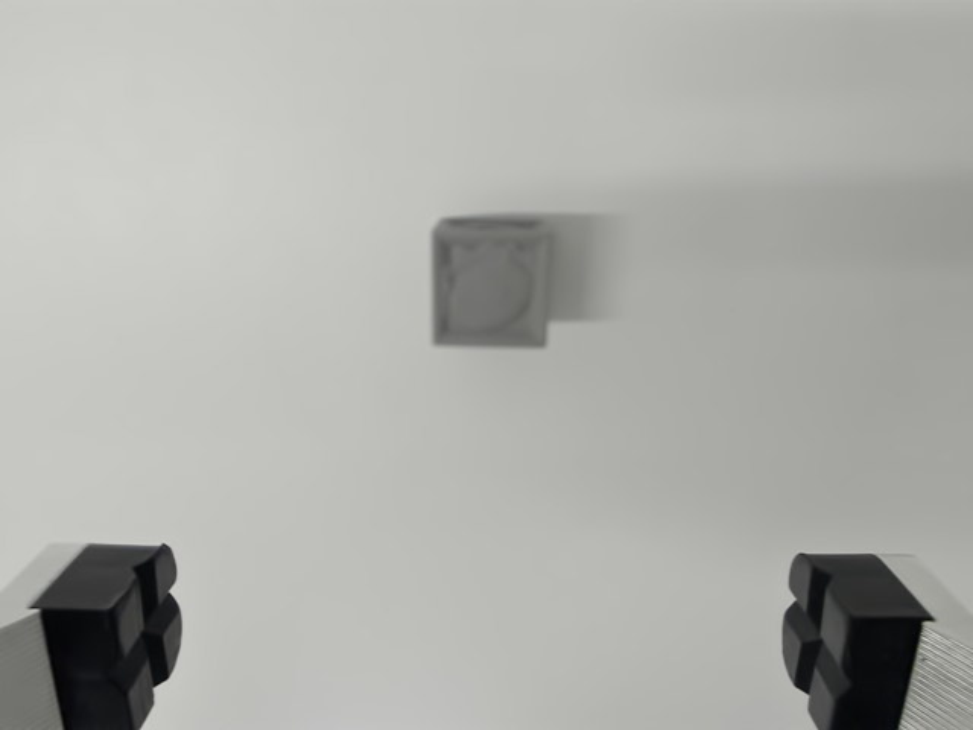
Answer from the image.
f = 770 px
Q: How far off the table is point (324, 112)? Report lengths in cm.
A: 0.0
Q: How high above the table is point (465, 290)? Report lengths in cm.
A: 5.1
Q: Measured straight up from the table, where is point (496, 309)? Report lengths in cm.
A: 5.1
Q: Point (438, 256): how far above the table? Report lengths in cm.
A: 5.1
